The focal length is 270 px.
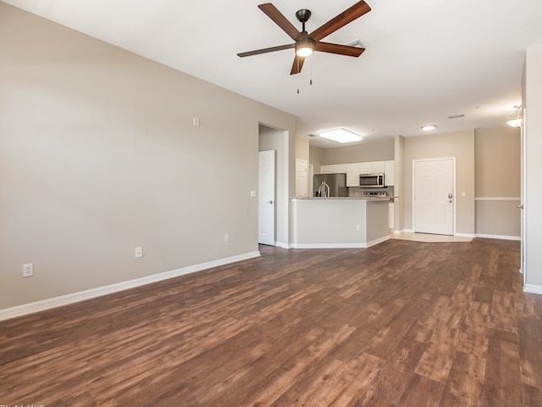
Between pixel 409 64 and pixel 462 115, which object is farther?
pixel 462 115

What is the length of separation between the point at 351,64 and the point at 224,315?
3215 millimetres

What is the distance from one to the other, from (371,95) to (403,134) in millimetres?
3482

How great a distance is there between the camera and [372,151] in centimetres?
832

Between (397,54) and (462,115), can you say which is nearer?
(397,54)

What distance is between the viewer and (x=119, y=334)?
83.7 inches

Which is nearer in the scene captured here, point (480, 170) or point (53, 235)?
point (53, 235)

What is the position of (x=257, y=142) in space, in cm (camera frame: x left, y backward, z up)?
(24, -474, 107)

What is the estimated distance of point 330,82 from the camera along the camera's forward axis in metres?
3.93

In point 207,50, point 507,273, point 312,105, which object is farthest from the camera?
point 312,105

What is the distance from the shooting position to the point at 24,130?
2.44 metres

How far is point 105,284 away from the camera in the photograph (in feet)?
9.75

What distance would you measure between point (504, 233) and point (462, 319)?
19.0 ft

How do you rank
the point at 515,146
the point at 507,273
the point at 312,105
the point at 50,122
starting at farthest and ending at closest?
1. the point at 515,146
2. the point at 312,105
3. the point at 507,273
4. the point at 50,122

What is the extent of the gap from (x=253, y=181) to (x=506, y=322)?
11.8ft

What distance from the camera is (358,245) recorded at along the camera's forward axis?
18.2ft

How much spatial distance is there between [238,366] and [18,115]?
282cm

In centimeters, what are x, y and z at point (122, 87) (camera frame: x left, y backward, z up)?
(168, -308, 132)

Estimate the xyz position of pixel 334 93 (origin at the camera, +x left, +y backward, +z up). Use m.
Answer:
(-1.02, -4.36, 1.76)

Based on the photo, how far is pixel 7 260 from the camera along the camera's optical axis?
2383mm

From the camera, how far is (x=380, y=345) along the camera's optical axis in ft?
6.45

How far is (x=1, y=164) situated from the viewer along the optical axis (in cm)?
234

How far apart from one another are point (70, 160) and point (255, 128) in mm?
2792
